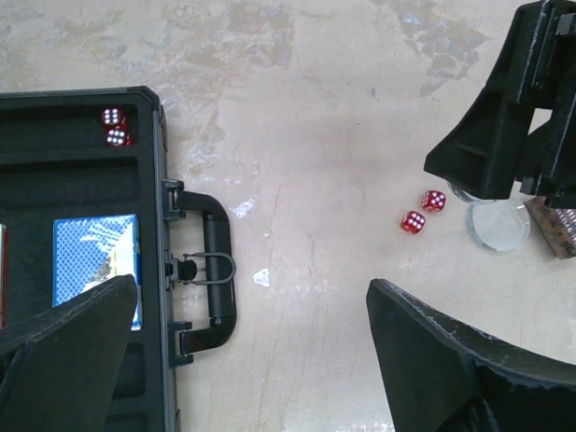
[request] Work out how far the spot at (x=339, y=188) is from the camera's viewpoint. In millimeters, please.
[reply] Estimated at 417 millimetres.
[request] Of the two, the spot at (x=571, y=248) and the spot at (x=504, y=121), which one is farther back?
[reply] The spot at (x=571, y=248).
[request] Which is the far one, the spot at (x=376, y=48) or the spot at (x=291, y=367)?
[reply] I think the spot at (x=376, y=48).
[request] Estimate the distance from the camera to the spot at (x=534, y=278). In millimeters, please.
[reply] I'd say 421 millimetres.
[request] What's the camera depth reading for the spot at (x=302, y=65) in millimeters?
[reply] It's roughly 442 millimetres from the lens.
